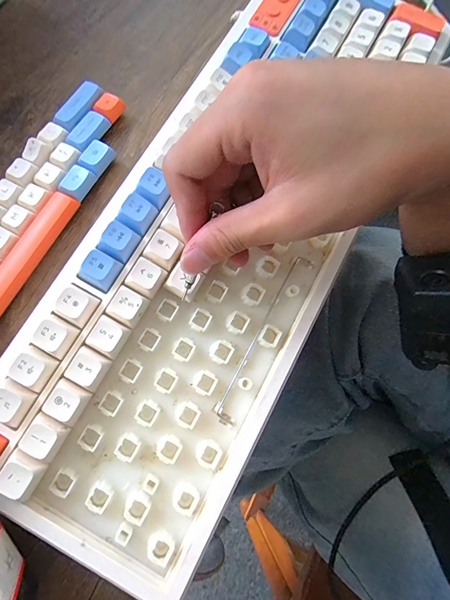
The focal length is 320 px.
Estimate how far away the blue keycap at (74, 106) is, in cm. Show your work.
Edge pixels: (96, 83), (58, 125)
Physical size ≈ 4.1 cm
Size in pixels = √((96 - 58)² + (125 - 83)²) = 57 px
Depth = focal length · physical size / size in pixels = 320 · 4.1 / 57 = 23.0 cm
